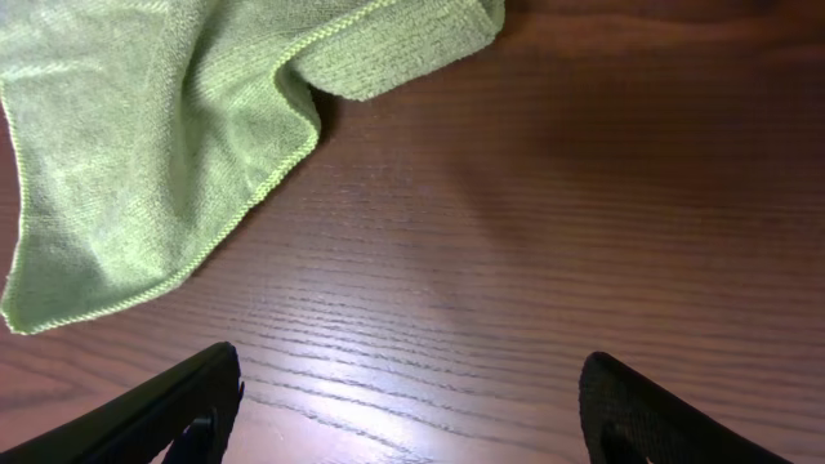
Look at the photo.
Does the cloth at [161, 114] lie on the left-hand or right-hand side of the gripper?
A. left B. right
A
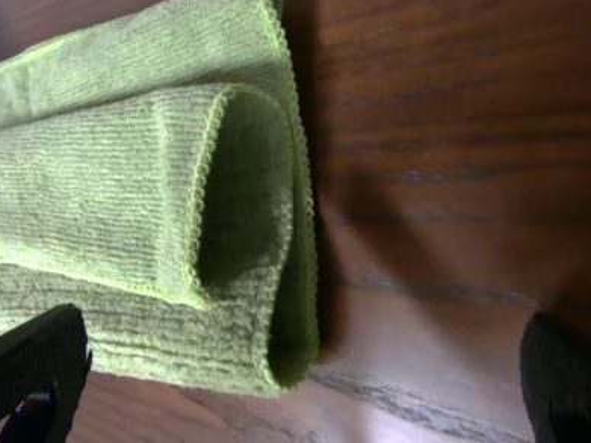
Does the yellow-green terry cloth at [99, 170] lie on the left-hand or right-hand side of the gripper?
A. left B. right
A
